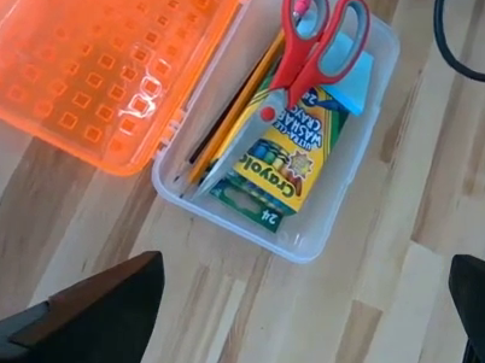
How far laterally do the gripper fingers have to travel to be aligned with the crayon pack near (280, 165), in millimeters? left 10mm
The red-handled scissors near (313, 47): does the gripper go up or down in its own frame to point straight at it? up
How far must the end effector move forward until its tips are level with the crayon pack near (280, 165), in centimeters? 18.4cm
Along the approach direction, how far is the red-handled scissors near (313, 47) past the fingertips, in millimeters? 219mm
